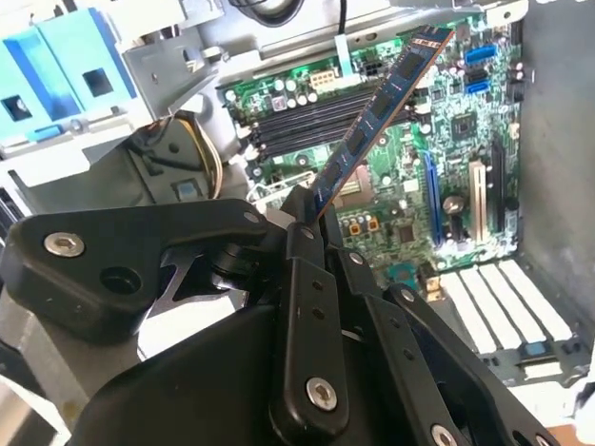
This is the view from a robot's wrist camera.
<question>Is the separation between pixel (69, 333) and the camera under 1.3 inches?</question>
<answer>No.</answer>
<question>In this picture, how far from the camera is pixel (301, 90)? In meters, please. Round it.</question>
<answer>About 0.31 meters.</answer>
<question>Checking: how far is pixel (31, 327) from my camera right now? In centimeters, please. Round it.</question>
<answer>About 7 centimeters.</answer>
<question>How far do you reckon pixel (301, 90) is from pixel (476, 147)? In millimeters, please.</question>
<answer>About 169 millimeters.</answer>
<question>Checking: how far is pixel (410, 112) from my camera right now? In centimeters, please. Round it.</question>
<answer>About 32 centimeters.</answer>
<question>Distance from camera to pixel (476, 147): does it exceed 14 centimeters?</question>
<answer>Yes.</answer>
